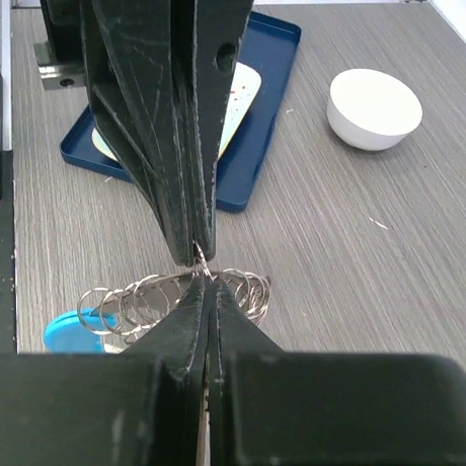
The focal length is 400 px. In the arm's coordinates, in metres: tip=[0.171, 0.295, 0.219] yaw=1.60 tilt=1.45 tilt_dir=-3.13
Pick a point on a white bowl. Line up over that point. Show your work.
White bowl: pixel (373, 108)
Where the gripper would land: (177, 399)
Gap right in the image ≈ 0.223 m
Gap up in the image ≈ 0.342 m
Image right, in the arm's axes = (cos(yaw), sin(yaw)) = (cos(1.60), sin(1.60)) = (-0.029, 1.000)
Image up, in the arm's axes = (-sin(yaw), cos(yaw)) = (-1.000, -0.029)
Move = gap right × image right + gap up × image up = 0.223 × (-0.029, 1.000) + 0.342 × (-1.000, -0.029) = (-0.348, 0.213) m
New position = tip + move = (0.171, 0.295) + (-0.348, 0.213) = (-0.177, 0.508) m
Distance to move = √((-0.348)² + 0.213²) = 0.408 m
Lined up before moving (within 0.02 m)? 0.408 ≥ 0.02, so no
